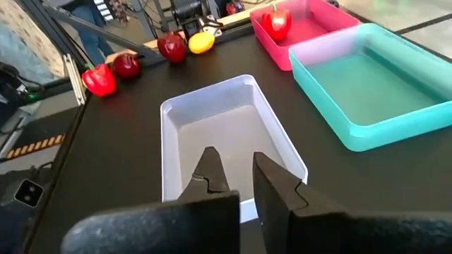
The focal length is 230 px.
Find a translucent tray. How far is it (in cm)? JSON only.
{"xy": [376, 83], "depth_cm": 46.5}
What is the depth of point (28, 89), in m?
0.829
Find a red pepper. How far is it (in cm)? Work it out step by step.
Position in the image: (277, 18)
Edges: (262, 17), (289, 28)
Size in pixels = sqrt((289 - 262)^2 + (28 - 17)^2) = 29 px
True size: about 8.7 cm
Distance = focal length * true size / size in pixels = 230 * 8.7 / 29 = 69.0 cm
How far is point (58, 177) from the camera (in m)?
0.499
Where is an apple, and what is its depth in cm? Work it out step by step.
Position in the image: (170, 42)
Edges: (163, 55), (182, 39)
Size in pixels = sqrt((182 - 163)^2 + (55 - 39)^2) = 25 px
True size: about 8.0 cm
Distance = focal length * true size / size in pixels = 230 * 8.0 / 25 = 73.6 cm
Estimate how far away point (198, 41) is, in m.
0.727
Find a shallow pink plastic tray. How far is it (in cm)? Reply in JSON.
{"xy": [319, 20], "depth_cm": 69.1}
